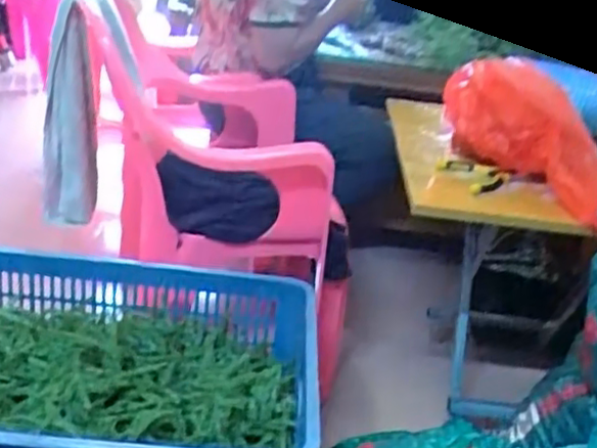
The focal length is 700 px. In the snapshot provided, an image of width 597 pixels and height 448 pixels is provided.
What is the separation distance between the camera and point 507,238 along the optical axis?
1.41 meters

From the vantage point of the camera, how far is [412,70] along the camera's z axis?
57.42 inches

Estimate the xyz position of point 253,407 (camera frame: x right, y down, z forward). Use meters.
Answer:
(-0.062, 0.248, 0.953)

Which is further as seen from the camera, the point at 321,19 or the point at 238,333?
the point at 321,19

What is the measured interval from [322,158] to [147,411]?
0.43m

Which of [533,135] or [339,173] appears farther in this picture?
[339,173]

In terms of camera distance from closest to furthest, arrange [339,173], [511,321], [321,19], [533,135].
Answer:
[533,135], [321,19], [511,321], [339,173]

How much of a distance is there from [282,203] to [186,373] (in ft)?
1.00

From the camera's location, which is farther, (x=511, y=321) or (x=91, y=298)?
(x=511, y=321)

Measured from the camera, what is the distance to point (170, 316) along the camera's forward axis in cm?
109.8

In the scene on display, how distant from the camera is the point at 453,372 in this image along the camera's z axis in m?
1.35

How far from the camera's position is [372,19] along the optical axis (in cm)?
138.3

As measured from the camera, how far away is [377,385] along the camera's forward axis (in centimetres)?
142.8

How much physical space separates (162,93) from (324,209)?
0.68 metres

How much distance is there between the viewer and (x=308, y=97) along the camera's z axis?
1443 millimetres

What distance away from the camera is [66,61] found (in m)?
1.48

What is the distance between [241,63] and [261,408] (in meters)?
0.79

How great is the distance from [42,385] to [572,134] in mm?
797

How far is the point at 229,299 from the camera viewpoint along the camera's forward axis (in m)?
1.07

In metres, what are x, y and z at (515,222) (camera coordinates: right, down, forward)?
(0.285, -0.002, 0.929)

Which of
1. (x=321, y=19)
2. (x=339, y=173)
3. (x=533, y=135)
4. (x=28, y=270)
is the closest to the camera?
(x=533, y=135)

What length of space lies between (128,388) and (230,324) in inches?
8.30

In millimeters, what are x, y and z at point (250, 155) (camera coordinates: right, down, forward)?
(-70, -100, 1032)
